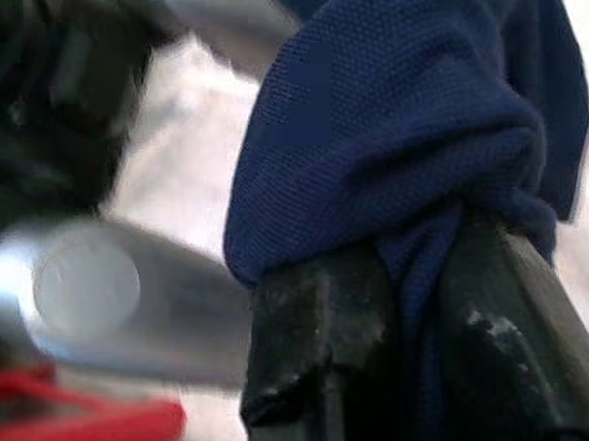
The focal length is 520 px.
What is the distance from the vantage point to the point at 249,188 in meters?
0.068

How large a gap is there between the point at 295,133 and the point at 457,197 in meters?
0.022

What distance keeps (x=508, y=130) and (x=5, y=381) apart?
105.4 centimetres

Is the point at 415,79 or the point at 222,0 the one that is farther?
the point at 222,0

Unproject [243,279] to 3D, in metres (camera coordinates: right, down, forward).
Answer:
(-0.006, 0.007, 0.067)

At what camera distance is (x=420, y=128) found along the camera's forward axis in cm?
6.0

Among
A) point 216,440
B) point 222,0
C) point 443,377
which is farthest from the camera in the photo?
point 216,440

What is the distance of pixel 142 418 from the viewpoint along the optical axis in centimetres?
87.3

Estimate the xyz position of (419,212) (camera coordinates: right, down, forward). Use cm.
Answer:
(1.5, -0.1, 6.1)

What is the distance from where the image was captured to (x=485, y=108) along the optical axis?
6.2 cm

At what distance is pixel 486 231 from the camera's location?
0.059m

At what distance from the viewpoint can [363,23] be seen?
65 mm

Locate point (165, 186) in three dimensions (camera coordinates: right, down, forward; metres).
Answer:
(-0.268, -0.072, 1.117)

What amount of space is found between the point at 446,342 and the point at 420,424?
0.43 inches

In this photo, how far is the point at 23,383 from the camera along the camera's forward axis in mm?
934

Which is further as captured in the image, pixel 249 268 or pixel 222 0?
pixel 222 0

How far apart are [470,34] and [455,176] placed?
22 millimetres

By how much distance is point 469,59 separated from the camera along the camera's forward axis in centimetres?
6.5

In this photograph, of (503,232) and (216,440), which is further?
(216,440)

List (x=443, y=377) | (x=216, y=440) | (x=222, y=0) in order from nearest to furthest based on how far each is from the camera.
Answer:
(x=443, y=377) → (x=222, y=0) → (x=216, y=440)

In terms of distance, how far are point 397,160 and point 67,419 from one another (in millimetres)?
877

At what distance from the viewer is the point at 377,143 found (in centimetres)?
6.1
